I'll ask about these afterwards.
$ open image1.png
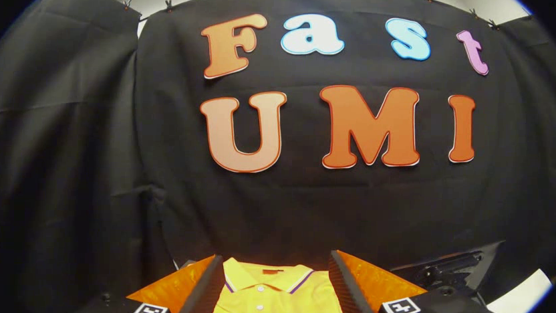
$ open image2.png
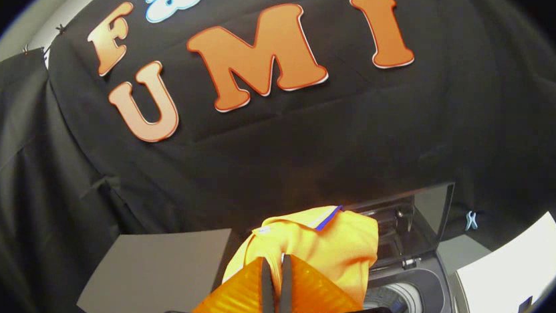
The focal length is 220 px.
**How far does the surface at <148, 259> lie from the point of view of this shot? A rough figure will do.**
about 357 mm

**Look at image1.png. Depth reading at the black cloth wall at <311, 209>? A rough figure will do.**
about 765 mm

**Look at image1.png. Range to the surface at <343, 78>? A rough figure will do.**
about 702 mm

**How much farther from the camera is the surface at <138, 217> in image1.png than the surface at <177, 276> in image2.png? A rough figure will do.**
333 mm

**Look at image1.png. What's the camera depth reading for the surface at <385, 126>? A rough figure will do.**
about 701 mm

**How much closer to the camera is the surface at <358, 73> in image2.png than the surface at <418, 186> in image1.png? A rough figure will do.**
99 mm

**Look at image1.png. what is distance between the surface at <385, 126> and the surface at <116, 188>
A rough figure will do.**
about 977 mm

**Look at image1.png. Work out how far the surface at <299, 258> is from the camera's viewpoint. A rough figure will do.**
about 789 mm

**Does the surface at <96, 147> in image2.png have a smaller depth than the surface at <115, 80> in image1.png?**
no

